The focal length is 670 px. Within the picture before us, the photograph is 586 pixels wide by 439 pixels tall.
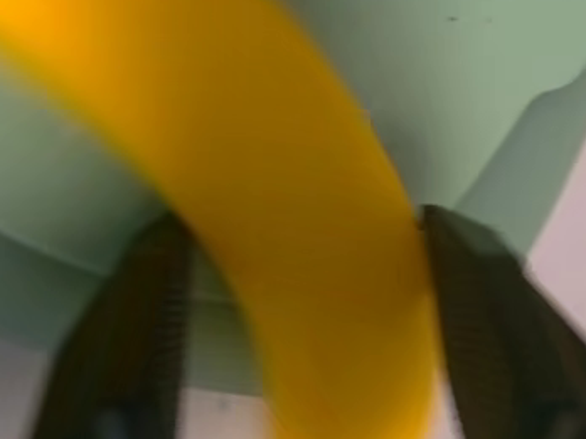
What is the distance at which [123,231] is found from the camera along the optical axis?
0.129 m

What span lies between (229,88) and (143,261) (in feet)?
0.101

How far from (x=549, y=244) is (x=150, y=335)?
0.388ft

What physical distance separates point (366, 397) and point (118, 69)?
7.2 centimetres

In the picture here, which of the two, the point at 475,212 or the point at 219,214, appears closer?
the point at 219,214

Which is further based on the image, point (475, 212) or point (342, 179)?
point (475, 212)

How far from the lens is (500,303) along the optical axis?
0.330ft

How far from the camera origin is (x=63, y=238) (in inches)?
4.92

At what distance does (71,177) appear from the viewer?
0.123m

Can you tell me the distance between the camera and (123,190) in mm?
127

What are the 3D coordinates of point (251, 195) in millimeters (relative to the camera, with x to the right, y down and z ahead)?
(-7, -4, 110)

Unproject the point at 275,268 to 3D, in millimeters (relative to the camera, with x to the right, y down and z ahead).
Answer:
(-3, 8, 115)

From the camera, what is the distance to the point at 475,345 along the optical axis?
4.11 inches

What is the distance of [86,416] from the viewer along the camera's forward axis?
0.079 metres

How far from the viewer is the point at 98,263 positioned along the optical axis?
0.129 metres

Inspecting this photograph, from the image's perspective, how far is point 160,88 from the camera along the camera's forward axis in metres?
0.101

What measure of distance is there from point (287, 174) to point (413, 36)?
5.2 centimetres

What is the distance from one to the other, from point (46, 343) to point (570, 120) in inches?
5.12

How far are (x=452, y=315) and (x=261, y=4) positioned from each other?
0.199 ft

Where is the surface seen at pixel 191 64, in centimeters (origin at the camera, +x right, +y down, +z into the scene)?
(-1.6, -2.4, 10.1)
